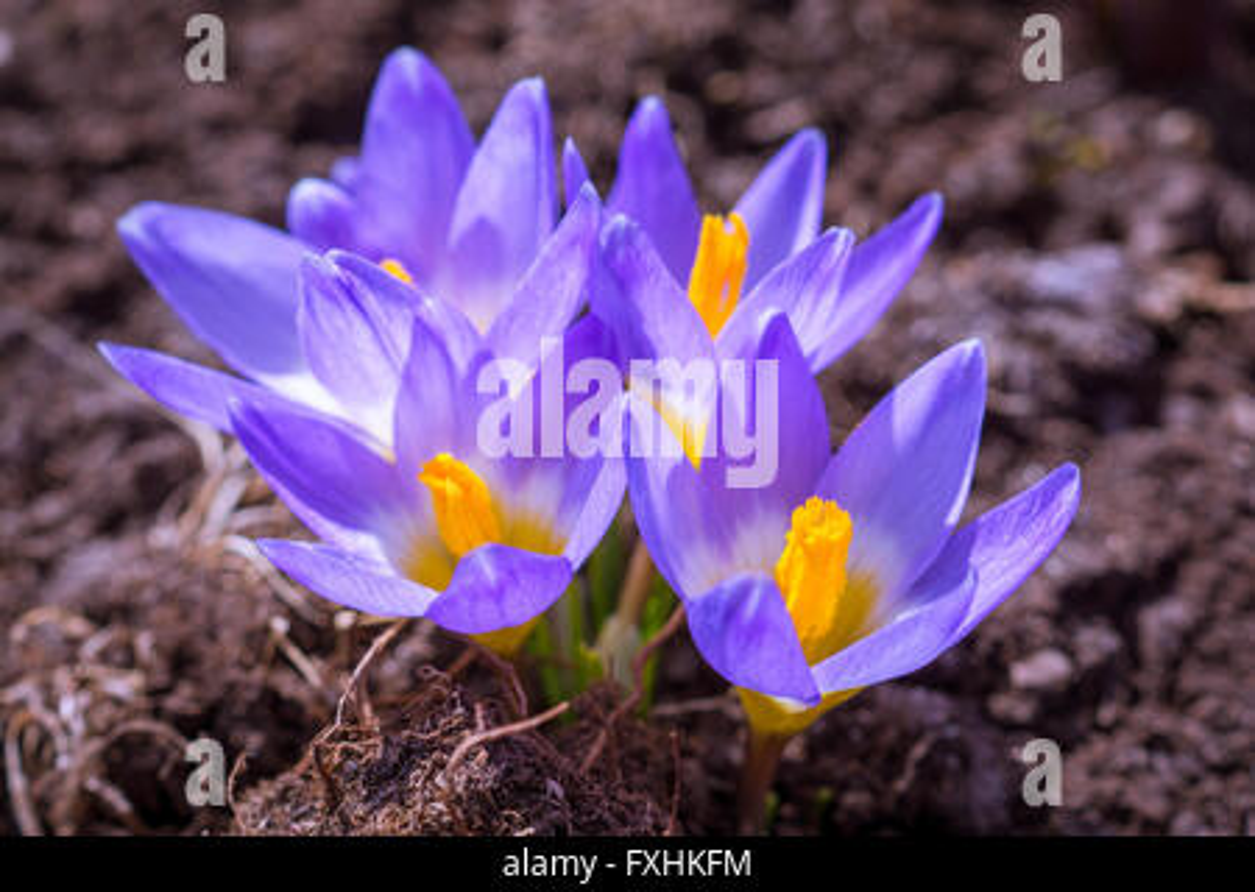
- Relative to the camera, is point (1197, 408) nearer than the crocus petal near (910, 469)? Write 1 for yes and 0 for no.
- 0
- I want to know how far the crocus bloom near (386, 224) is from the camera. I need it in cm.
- Its depth is about 23.8 centimeters.
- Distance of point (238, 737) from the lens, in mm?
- Depth: 252 millimeters.
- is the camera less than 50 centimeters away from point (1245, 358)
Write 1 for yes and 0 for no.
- 1
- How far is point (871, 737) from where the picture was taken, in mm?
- I'd say 254 millimeters.
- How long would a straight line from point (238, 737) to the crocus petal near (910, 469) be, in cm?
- Close to 9.6 centimeters.
